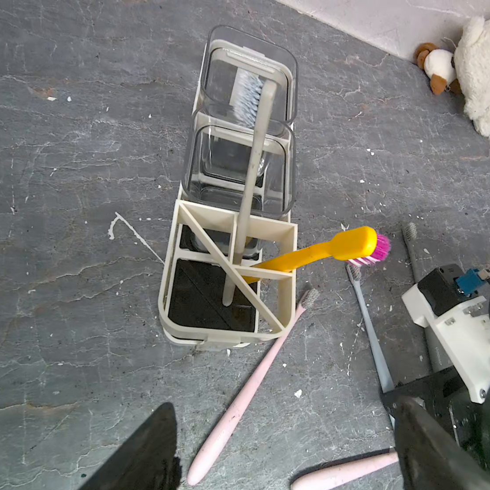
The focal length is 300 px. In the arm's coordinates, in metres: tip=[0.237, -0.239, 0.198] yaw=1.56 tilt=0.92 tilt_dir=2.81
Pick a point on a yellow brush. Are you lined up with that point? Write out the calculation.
Yellow brush: at (360, 247)
Spot straight below the gripper: (205, 397)
Gap right in the picture ≈ 0.033 m
Gap up in the picture ≈ 0.061 m
Picture right, in the arm's axes = (cos(yaw), sin(yaw)) = (cos(1.56), sin(1.56)) = (0.011, 1.000)
Picture up, in the arm's axes = (-sin(yaw), cos(yaw)) = (-1.000, 0.011)
Move = gap right * picture right + gap up * picture up = 0.033 * (0.011, 1.000) + 0.061 * (-1.000, 0.011) = (-0.061, 0.034) m
Goal = tip + move = (0.237, -0.239) + (-0.061, 0.034) = (0.176, -0.205) m
Distance to move = sqrt((-0.061)^2 + 0.034^2) = 0.070 m
Lined up (within 0.02 m)? 0.070 >= 0.02, so no
